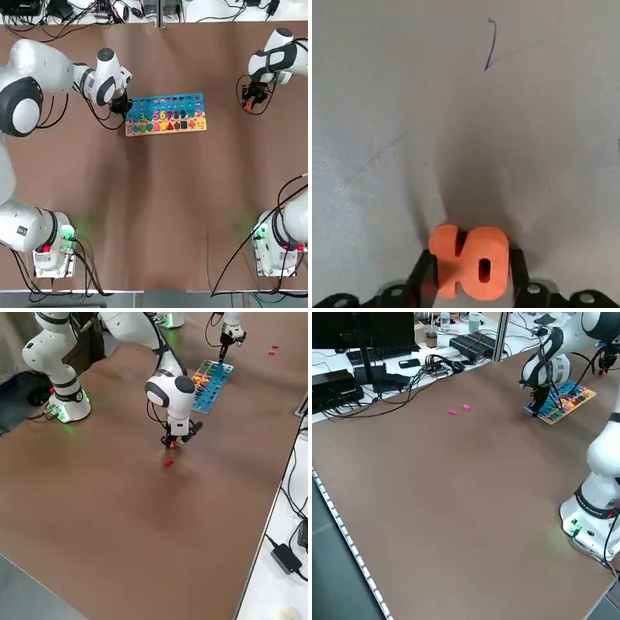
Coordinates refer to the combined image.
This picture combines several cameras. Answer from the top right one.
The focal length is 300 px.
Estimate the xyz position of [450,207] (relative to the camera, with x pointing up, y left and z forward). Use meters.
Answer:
(-0.027, 0.008, 0.153)

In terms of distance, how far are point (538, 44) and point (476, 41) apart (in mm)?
27

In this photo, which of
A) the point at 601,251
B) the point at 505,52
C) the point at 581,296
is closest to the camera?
the point at 581,296

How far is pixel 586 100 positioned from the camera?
12.9cm

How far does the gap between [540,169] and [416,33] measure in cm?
8.3

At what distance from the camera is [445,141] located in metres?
0.14

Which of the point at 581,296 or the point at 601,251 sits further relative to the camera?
the point at 601,251

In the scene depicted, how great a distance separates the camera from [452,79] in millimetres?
134

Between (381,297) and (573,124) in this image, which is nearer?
(381,297)

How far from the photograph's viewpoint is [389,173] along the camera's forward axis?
0.497 feet

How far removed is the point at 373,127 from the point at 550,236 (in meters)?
0.10

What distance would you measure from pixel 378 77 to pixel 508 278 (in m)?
0.11

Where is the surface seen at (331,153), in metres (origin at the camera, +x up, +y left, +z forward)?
(0.000, 0.066, 0.152)

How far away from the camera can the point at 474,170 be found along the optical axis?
0.478 feet

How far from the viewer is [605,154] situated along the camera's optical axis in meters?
0.14

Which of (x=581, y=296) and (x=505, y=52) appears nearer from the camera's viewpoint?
(x=581, y=296)

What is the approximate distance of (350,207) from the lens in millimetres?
160

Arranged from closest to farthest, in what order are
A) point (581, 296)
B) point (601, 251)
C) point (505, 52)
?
point (581, 296) → point (505, 52) → point (601, 251)

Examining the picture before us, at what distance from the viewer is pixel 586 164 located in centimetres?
13.8

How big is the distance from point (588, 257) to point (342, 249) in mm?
133

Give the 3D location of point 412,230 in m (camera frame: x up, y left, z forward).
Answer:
(-0.040, 0.028, 0.160)

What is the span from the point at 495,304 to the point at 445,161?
89 millimetres

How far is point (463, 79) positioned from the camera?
0.438 feet
